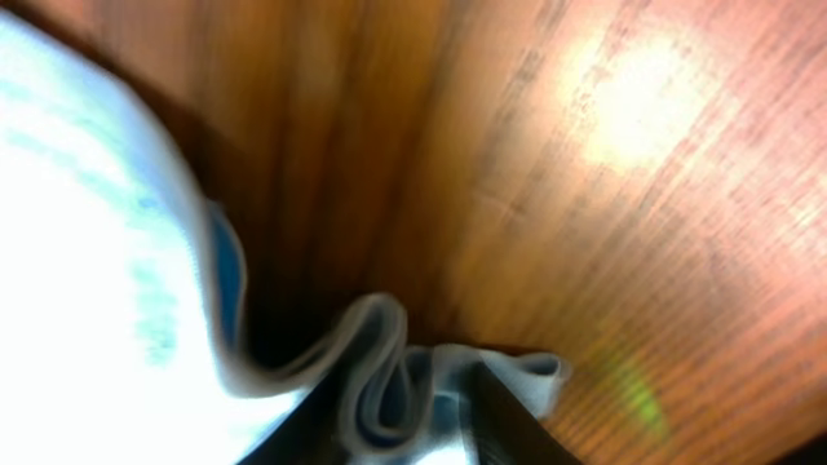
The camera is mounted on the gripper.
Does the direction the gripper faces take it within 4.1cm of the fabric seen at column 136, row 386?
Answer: no
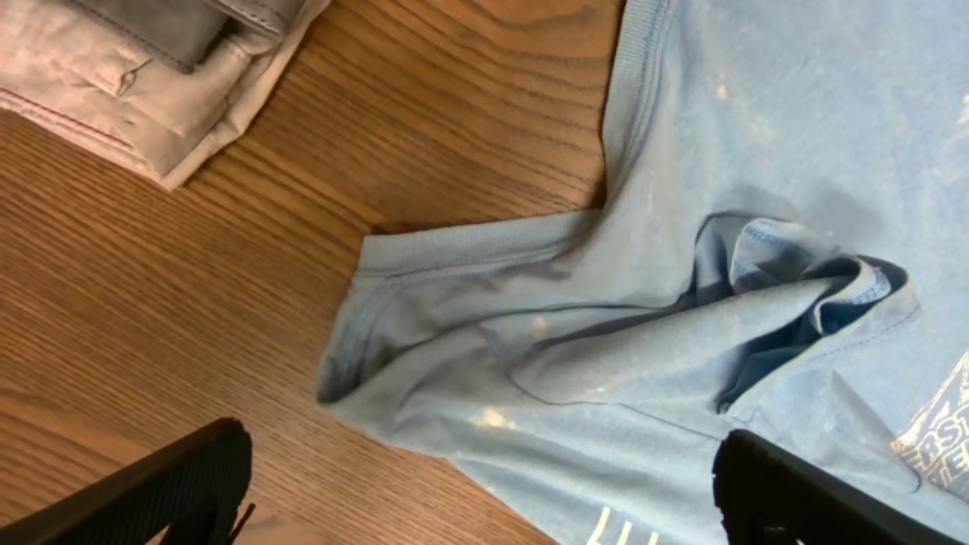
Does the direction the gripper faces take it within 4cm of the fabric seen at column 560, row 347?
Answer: no
